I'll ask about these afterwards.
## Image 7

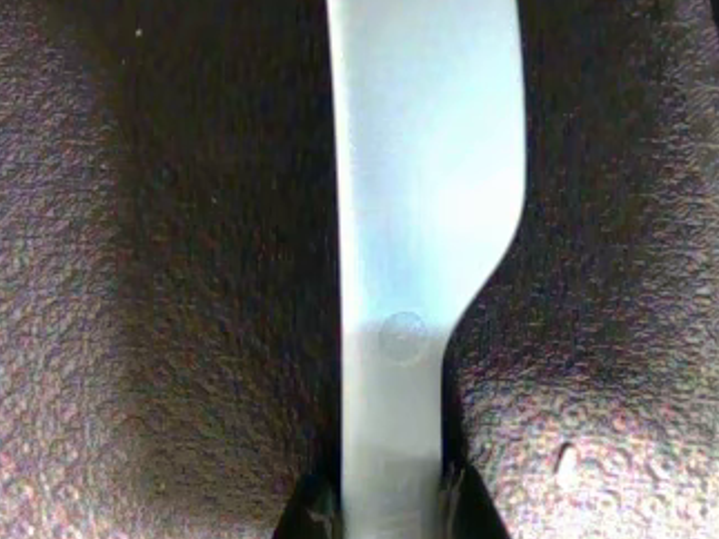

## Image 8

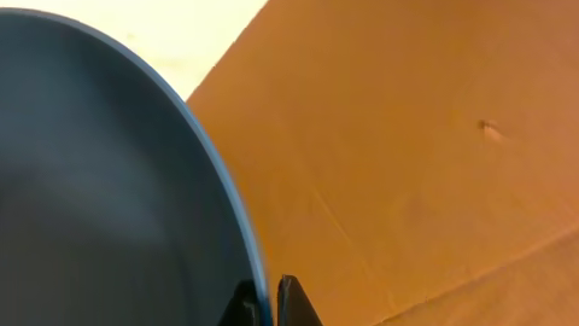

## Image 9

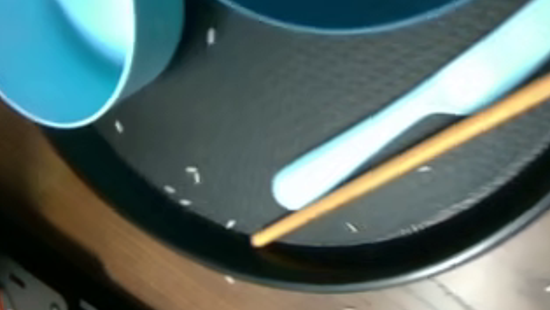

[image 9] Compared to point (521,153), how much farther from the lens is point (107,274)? by 184 millimetres
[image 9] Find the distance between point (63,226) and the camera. Its depth is about 408 millimetres.
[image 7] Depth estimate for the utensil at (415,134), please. Roughly 83 millimetres from the viewpoint.
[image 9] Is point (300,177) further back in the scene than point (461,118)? Yes.
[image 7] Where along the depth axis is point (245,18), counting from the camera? About 82 millimetres from the camera.
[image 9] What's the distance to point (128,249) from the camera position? Approximately 377 millimetres.
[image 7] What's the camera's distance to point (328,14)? Somewhere near 81 millimetres.
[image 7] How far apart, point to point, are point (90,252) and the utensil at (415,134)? About 43 millimetres, straight-line.
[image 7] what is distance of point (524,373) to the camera I'd say 90 millimetres.
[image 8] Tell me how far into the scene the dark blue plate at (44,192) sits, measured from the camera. It's about 157 millimetres away.
